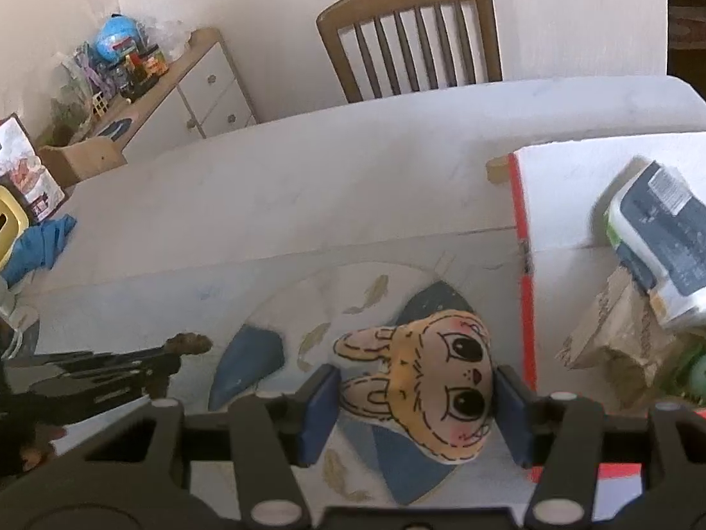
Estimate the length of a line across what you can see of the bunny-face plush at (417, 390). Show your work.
Physical span ~ 3.9 cm
Endpoints: (408, 323), (426, 453)
Span in pixels = sqrt((426 - 408)**2 + (453 - 323)**2) = 131 px
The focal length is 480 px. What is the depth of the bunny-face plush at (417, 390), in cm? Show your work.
Depth = focal length * physical span / span in pixels = 480 * 3.9 / 131 = 14.3 cm
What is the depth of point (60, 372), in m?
0.262
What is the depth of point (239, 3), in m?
1.143
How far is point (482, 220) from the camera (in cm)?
45.5
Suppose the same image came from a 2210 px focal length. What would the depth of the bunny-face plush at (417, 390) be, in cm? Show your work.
Depth = focal length * physical span / span in pixels = 2210 * 3.9 / 131 = 65.8 cm
